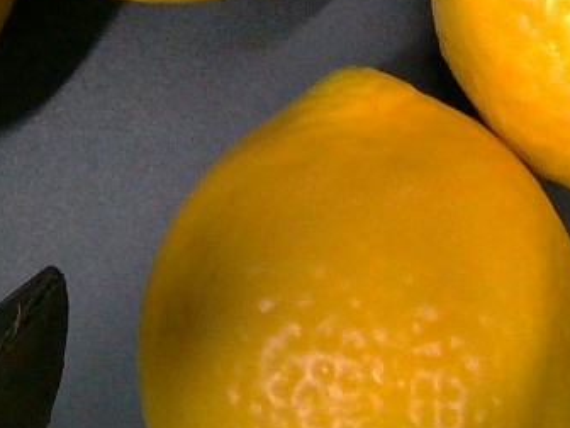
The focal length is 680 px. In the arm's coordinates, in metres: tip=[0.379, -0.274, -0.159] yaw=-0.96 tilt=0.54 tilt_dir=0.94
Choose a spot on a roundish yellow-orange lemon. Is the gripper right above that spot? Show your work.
Roundish yellow-orange lemon: pixel (372, 323)
Where the gripper would land: (342, 297)
Offset right in the image ≈ 0.006 m
Offset up in the image ≈ 0.004 m
Image right, in the arm's axes = (cos(yaw), sin(yaw)) = (cos(-0.96), sin(-0.96)) = (0.574, -0.819)
Image up, in the arm's axes = (-sin(yaw), cos(yaw)) = (0.819, 0.574)
Move = offset right · image right + offset up · image up = 0.006 · (0.574, -0.819) + 0.004 · (0.819, 0.574) = (0.007, -0.003) m
Goal = tip + move = (0.379, -0.274) + (0.007, -0.003) = (0.386, -0.277) m
Length of the move = √(0.007² + (-0.003)²) = 0.008 m
Lined up (within 0.02 m)? 0.008 < 0.02, so yes
